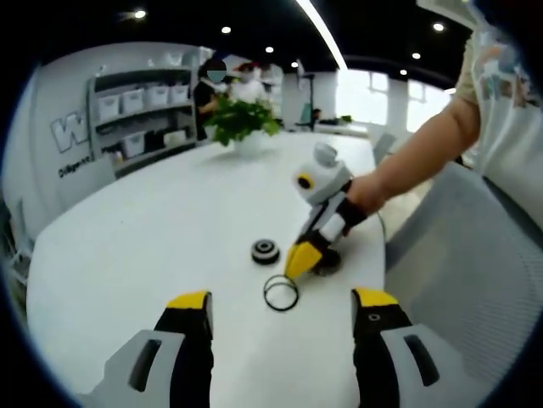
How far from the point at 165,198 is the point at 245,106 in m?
0.525

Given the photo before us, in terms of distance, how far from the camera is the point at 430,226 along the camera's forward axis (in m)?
0.201

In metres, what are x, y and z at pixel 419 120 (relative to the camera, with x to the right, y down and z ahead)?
(3.812, -2.369, 3.274)

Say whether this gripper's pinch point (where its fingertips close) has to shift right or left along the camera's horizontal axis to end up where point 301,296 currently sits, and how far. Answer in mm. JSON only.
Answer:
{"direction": "right", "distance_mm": 27}

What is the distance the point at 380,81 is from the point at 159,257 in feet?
18.275

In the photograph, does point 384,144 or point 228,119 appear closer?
point 228,119

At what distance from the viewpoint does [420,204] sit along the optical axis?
229mm

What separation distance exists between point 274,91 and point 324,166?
4689 millimetres

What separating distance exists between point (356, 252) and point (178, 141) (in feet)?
8.430

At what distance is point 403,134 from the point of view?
3686mm

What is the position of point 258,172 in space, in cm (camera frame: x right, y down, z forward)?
(-6.8, -12.5, 62.3)

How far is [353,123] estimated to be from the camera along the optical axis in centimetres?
420.4

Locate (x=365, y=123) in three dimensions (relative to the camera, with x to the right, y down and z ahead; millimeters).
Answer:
(2363, -2288, 4068)

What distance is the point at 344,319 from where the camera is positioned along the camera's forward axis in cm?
17.4

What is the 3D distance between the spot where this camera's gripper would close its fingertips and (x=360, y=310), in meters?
0.055

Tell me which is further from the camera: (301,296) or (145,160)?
(145,160)

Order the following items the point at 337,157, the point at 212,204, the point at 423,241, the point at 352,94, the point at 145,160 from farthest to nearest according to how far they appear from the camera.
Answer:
the point at 352,94 > the point at 145,160 > the point at 337,157 > the point at 212,204 > the point at 423,241

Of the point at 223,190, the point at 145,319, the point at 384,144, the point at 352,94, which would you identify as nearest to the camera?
the point at 145,319

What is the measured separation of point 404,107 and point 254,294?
543.0cm

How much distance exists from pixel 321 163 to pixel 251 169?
446mm

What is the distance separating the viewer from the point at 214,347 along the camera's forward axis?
5.69 inches

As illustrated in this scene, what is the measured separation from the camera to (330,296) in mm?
206

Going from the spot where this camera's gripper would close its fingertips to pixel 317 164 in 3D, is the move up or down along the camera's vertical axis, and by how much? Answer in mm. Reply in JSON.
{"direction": "up", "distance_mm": 121}

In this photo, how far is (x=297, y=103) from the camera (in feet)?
14.606

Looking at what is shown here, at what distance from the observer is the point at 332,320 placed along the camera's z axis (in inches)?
6.91

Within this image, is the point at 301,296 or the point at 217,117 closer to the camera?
the point at 301,296

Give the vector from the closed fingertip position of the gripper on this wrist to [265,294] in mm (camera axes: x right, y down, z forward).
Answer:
(-20, 52, 97)
